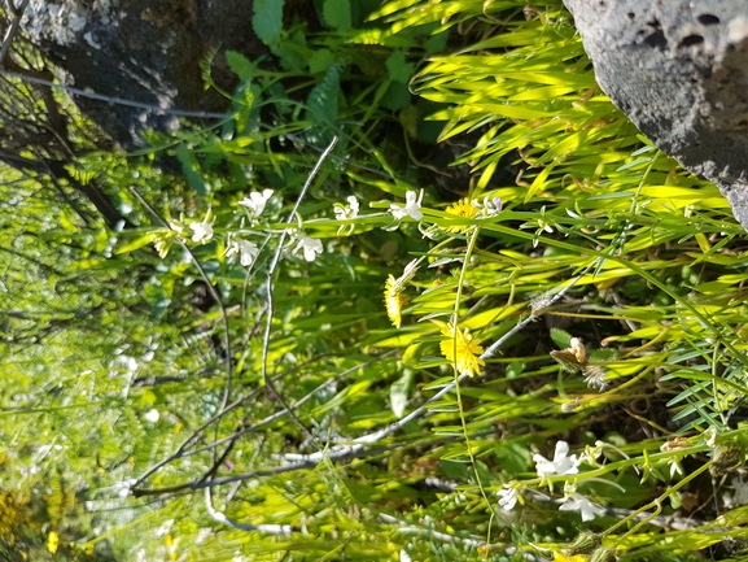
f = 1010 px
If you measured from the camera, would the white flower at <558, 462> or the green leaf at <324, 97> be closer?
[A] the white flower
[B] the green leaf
A
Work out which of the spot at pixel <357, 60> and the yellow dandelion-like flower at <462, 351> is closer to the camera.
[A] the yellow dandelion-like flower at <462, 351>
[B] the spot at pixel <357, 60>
A
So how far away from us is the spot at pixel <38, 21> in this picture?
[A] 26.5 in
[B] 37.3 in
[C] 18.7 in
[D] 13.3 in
A
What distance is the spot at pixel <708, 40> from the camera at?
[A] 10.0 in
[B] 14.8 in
B
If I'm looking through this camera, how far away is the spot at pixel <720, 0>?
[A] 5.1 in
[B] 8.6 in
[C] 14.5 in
C
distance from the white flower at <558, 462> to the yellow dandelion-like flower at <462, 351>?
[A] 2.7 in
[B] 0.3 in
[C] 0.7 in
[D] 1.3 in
A
